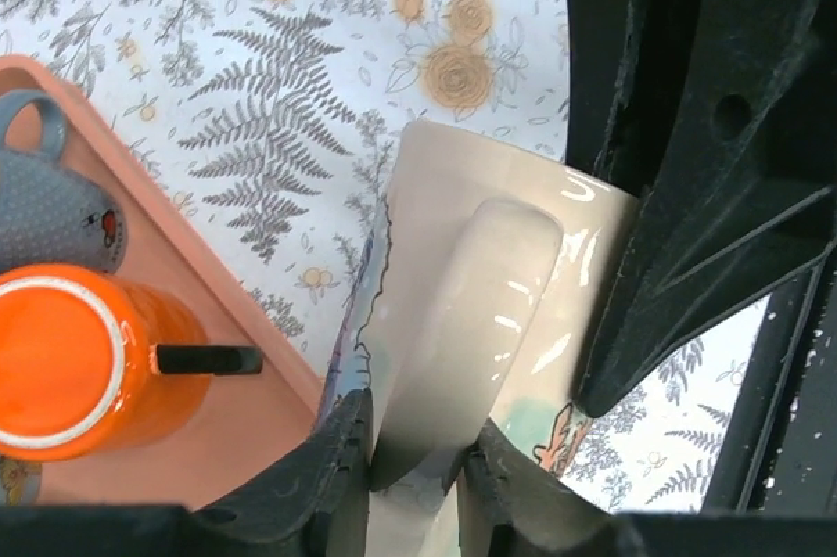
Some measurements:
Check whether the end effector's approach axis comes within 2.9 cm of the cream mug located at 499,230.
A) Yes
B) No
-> B
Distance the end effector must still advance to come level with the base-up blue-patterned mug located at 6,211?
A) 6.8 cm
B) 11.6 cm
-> B
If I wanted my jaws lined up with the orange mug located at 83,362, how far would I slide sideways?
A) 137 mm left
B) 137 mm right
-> A
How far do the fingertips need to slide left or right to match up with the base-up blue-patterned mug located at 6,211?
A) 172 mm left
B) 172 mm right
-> A
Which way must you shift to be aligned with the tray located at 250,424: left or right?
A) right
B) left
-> B
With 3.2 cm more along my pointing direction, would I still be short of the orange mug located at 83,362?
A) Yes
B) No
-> A
